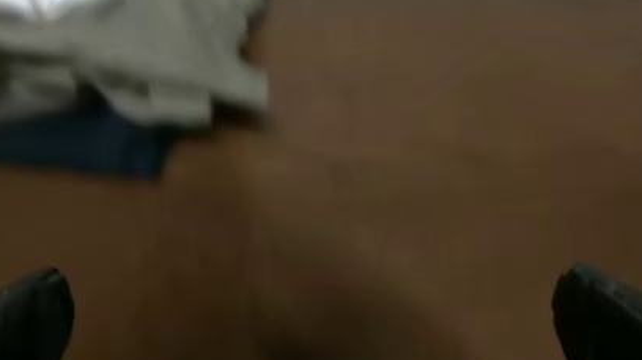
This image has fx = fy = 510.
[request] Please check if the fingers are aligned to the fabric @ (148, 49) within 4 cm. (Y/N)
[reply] N
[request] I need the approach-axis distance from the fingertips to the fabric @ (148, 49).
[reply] 7.1 in
